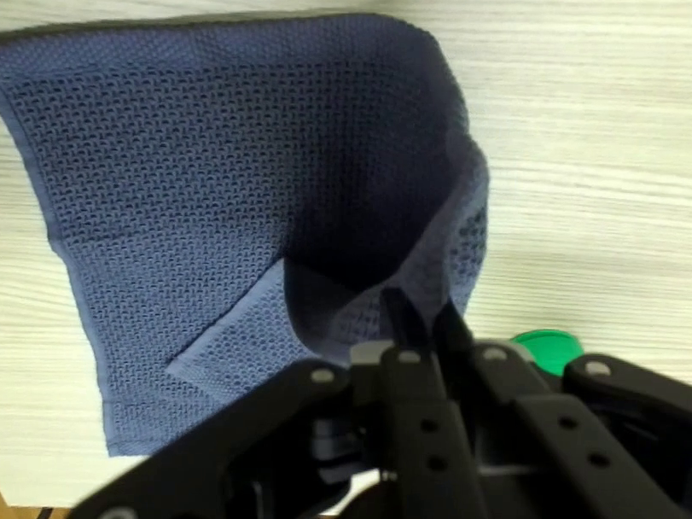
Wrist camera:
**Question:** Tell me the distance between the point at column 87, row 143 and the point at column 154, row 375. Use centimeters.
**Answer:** 17.1 centimeters

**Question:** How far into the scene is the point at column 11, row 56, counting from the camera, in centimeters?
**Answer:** 25.3 centimeters

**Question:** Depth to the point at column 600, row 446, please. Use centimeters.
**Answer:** 9.3 centimeters

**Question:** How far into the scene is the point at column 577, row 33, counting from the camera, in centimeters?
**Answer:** 27.0 centimeters

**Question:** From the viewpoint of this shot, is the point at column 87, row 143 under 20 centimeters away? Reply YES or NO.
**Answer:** NO

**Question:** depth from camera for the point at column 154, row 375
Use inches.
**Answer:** 15.6 inches

